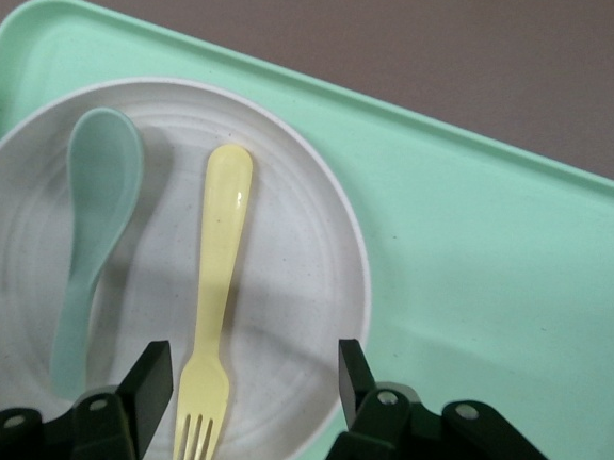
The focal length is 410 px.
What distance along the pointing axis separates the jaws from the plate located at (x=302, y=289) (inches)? 1.9 in
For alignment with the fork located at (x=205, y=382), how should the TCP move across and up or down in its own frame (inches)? left 1.1 in, down 1.2 in
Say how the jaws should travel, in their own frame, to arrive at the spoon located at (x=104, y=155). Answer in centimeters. left 7.1 cm, up 8.0 cm, forward 3.8 cm
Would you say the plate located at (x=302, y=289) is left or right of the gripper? right
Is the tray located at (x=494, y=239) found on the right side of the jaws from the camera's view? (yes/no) yes
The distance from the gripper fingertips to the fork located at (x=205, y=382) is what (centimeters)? 5.4 cm
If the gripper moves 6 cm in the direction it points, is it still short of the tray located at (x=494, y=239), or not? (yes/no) no
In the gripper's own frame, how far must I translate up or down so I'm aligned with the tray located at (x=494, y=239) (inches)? up 1.6 in
